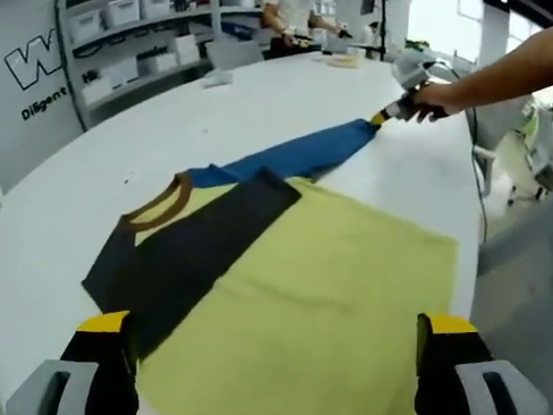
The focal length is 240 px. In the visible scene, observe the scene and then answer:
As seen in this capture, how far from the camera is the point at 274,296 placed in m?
0.237

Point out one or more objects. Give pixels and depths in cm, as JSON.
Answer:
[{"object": "shirt", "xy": [297, 313], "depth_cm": 22.2}]

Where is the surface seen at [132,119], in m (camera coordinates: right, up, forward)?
(-0.507, 0.308, 0.695)

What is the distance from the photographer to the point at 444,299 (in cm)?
21.3

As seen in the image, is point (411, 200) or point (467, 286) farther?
point (411, 200)

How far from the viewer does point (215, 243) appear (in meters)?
0.288

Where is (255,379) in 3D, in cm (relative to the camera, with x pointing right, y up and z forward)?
(-1.9, -15.2, 17.4)

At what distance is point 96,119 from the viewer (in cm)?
179.5

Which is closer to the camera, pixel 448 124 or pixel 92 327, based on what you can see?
pixel 92 327

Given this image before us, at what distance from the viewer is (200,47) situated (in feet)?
7.015

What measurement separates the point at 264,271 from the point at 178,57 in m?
2.434

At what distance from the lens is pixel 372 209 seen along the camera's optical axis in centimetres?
32.7

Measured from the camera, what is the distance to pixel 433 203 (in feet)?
1.084

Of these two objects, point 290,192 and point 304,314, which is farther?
point 290,192

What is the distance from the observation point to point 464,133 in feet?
1.797

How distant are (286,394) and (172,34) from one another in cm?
316.3

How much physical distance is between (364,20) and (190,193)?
534.2 cm

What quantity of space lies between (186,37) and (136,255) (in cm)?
243.0
